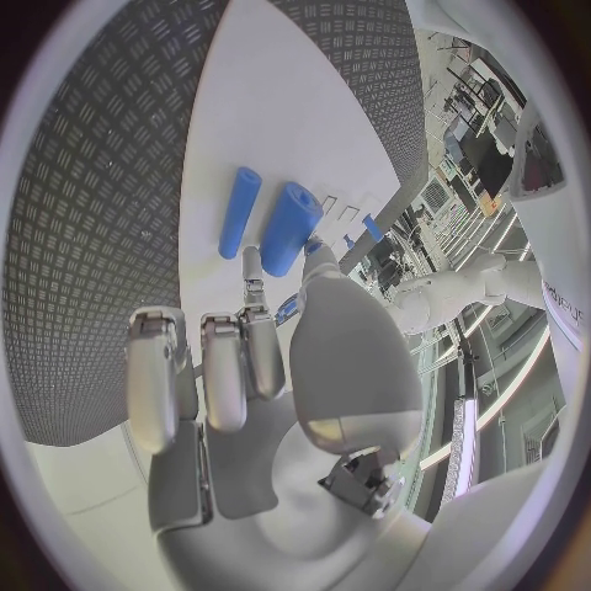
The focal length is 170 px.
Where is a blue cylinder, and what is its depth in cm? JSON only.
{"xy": [246, 184], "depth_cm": 7.8}
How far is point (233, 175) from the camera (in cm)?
8.3
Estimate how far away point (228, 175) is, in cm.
8.2
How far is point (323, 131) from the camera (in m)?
0.092
